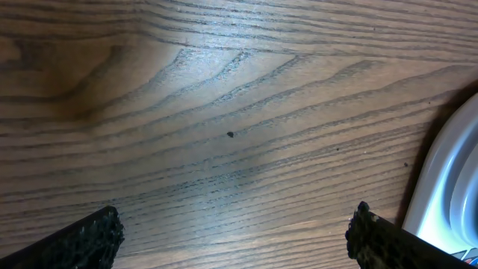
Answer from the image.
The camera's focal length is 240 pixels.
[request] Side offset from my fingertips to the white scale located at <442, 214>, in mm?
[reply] 169mm right.
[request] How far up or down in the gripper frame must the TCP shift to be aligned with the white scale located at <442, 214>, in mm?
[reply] 75mm down.
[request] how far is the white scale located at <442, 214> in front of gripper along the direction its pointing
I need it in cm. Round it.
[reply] 8cm.
